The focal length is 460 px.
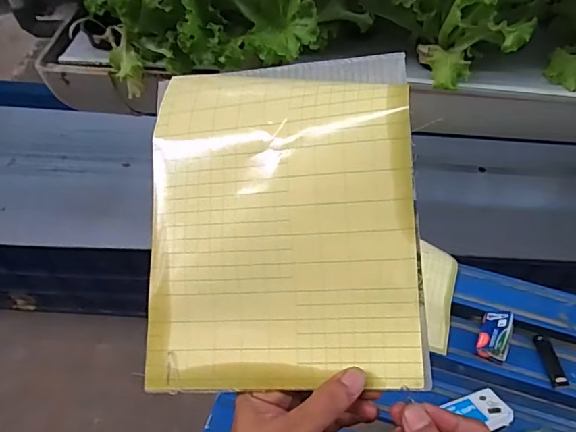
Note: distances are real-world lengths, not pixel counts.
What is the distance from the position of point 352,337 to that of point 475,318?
46.4 cm

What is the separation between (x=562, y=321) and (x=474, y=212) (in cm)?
59.9

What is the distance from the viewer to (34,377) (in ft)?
4.783

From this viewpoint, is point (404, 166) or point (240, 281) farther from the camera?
point (240, 281)

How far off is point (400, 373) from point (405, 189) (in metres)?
0.123

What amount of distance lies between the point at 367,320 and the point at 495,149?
1271 millimetres

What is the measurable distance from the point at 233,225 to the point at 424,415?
0.181 m

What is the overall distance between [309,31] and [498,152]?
3.356ft

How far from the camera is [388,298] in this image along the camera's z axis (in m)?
0.311

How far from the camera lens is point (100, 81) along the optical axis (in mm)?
703

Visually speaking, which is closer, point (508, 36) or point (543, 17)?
point (508, 36)

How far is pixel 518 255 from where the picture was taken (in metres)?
1.251

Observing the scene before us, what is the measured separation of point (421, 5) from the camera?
64.4 centimetres

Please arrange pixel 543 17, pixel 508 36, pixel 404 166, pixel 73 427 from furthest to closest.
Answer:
pixel 73 427 → pixel 543 17 → pixel 508 36 → pixel 404 166

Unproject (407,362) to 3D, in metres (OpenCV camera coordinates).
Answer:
(0.080, 0.099, 0.307)

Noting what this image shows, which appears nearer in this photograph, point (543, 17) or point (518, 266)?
point (543, 17)

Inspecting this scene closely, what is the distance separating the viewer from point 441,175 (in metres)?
1.437

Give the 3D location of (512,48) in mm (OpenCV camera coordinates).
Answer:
(301, -224, 603)

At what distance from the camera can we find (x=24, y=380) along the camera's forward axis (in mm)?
1463

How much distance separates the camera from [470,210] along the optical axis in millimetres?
1256

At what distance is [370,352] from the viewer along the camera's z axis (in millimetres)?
315

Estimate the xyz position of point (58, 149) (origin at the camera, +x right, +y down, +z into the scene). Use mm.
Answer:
(-699, -203, 1465)

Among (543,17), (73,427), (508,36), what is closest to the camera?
(508,36)
